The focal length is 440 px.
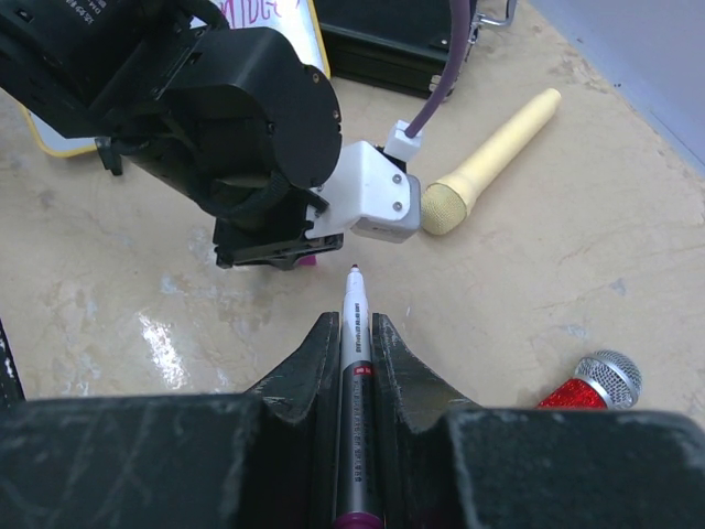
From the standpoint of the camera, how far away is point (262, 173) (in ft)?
0.67

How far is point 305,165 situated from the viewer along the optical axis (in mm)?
204

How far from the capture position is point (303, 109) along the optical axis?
0.633 ft

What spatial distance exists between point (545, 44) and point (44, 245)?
0.61 m

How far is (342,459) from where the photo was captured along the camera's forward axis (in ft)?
0.32

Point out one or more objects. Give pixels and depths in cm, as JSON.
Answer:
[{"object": "marker", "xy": [355, 386], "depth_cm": 11.4}]

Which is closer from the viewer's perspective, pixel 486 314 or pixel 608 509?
pixel 608 509

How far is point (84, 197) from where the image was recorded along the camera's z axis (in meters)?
0.43

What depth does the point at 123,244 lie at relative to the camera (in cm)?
41.5

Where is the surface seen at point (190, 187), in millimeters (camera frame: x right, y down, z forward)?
(-97, -47, 243)

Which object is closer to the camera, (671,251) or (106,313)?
(106,313)

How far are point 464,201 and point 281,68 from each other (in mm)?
258

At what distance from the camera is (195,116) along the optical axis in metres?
0.20

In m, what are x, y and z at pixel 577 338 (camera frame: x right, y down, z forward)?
(0.204, 0.064, 0.405)

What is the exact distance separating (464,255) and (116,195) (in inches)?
13.96

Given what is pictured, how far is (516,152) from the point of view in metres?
0.45

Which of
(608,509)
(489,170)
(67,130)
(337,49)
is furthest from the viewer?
(337,49)

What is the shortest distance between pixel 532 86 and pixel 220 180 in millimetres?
441
